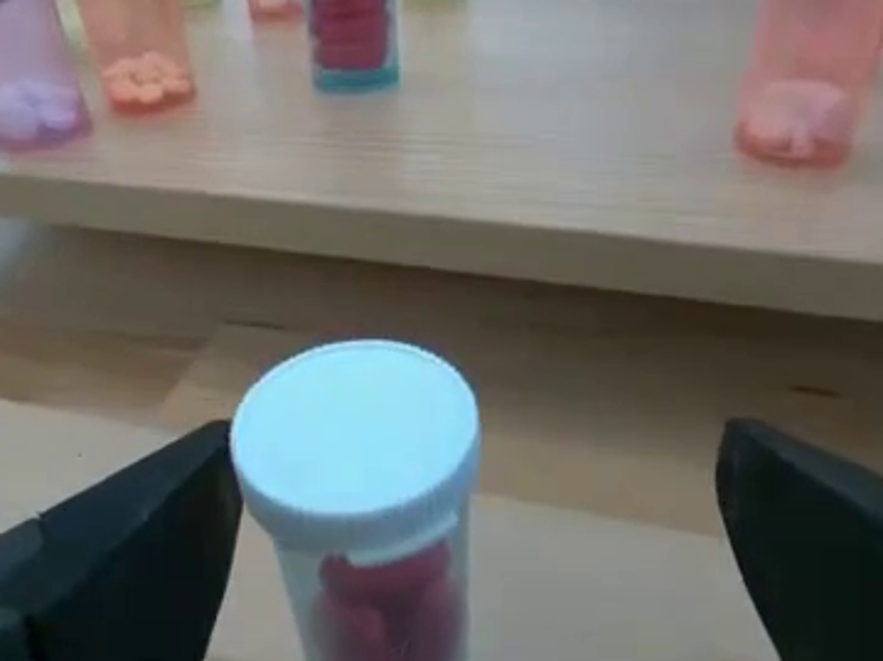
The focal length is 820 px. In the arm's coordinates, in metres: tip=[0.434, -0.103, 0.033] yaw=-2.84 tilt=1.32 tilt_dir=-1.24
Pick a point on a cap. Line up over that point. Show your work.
Cap: at (355, 426)
Spot straight below the gripper: (486, 659)
Offset right in the picture ≈ -0.014 m
Offset up in the picture ≈ -0.011 m, ignoring height (the point only appears above the landing spot because of the viewpoint)
Picture right, in the arm's axes = (cos(yaw), sin(yaw)) = (cos(-2.84), sin(-2.84)) = (-0.955, -0.297)
Picture up, in the arm's axes = (-sin(yaw), cos(yaw)) = (0.297, -0.955)
Move = offset right * picture right + offset up * picture up = -0.014 * (-0.955, -0.297) + (-0.011) * (0.297, -0.955) = (0.010, 0.015) m
Target = tip + move = (0.434, -0.103) + (0.010, 0.015) = (0.444, -0.088) m
Distance to move = sqrt(0.010^2 + 0.015^2) = 0.018 m
Lined up before the move (within 0.02 m)? 0.018 < 0.02, so yes
